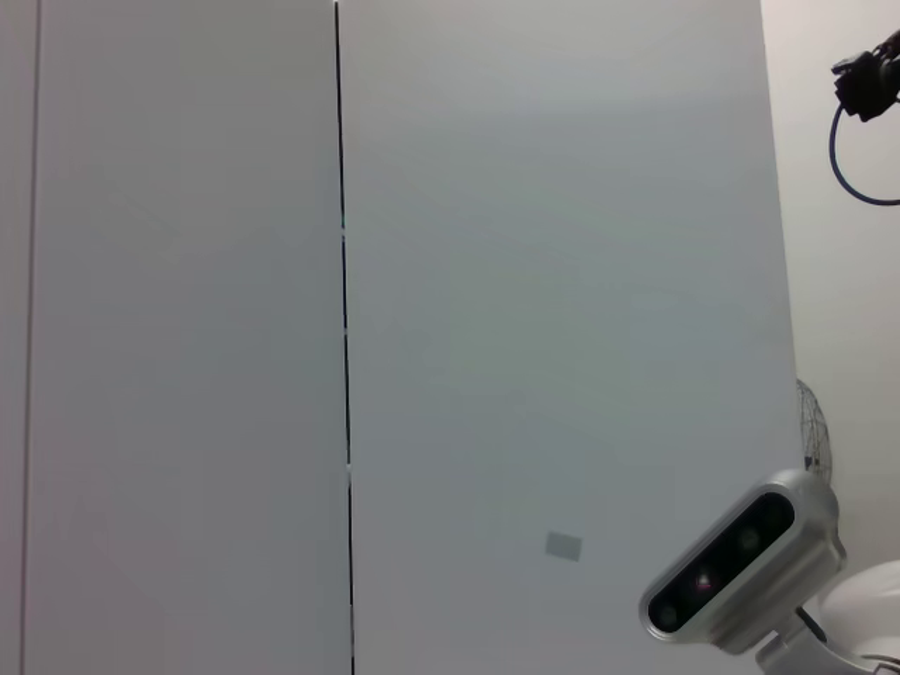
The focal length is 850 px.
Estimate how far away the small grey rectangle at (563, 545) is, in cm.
75.6
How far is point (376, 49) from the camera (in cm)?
88.0
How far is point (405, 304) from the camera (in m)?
0.840
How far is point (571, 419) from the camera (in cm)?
78.1
